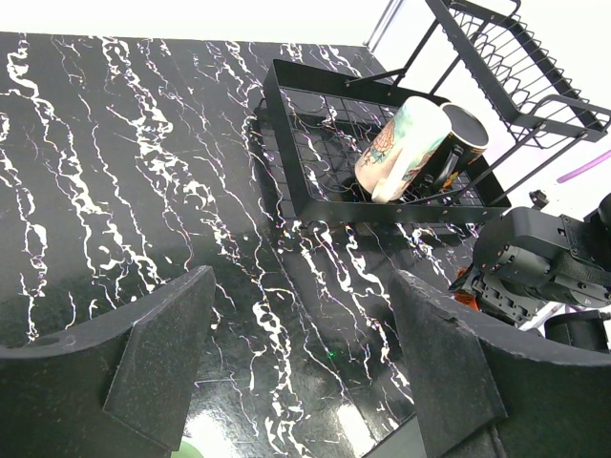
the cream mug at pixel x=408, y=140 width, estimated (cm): 7.8
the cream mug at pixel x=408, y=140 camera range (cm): 51.3
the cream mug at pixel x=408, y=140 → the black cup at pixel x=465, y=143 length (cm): 12.2
